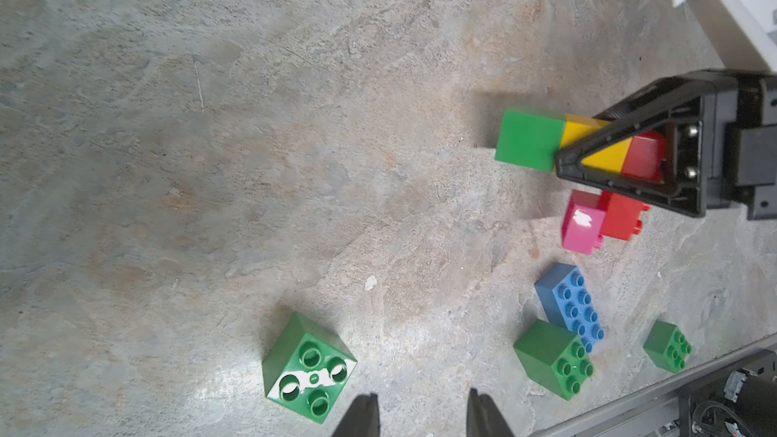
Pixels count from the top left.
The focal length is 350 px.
gripper approach offset of the pink brick @ (582, 224) (cm)	13.7
tool tip to the green end brick @ (530, 140) (cm)	17.2
L/R of the red brick @ (624, 213) w.r.t. gripper	right
the pink brick @ (582, 224) left-right relation to gripper	right
approach-axis distance from the fingertips to the red brick @ (624, 213) (cm)	13.4
